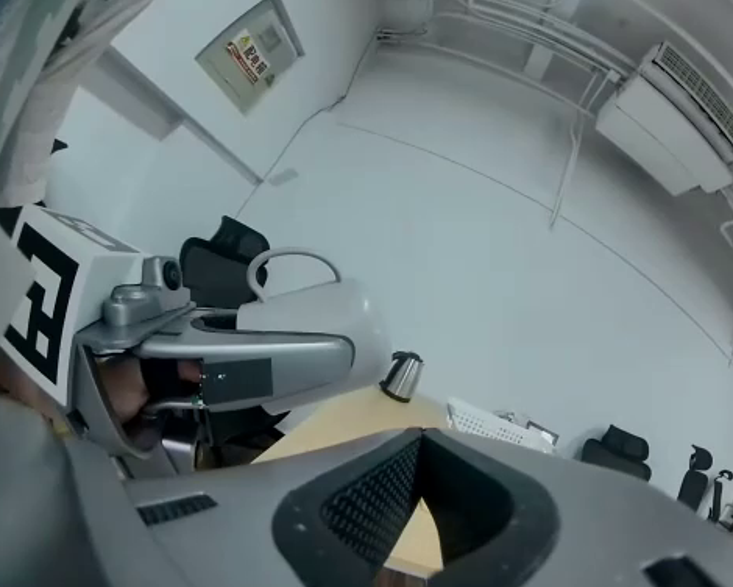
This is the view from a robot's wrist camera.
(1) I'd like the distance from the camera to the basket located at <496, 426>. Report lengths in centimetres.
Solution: 56.3 cm, roughly.
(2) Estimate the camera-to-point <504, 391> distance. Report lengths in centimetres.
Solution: Somewhere near 114.3 cm.
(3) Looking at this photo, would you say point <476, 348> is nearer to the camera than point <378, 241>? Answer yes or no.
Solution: Yes
